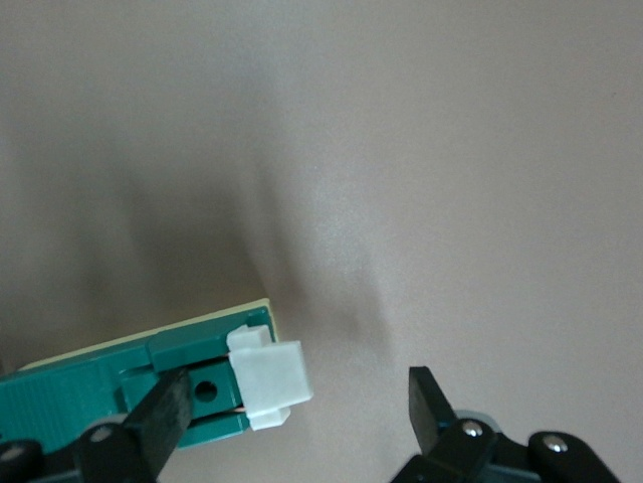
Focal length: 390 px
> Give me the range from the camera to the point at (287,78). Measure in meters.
0.200 meters
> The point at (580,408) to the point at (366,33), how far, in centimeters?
24.5 centimeters
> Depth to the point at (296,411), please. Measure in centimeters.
20.6 centimeters
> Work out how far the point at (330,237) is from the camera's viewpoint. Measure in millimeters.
205 millimeters
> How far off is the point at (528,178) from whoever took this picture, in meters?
0.218 meters
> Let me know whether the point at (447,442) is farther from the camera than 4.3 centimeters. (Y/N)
Y
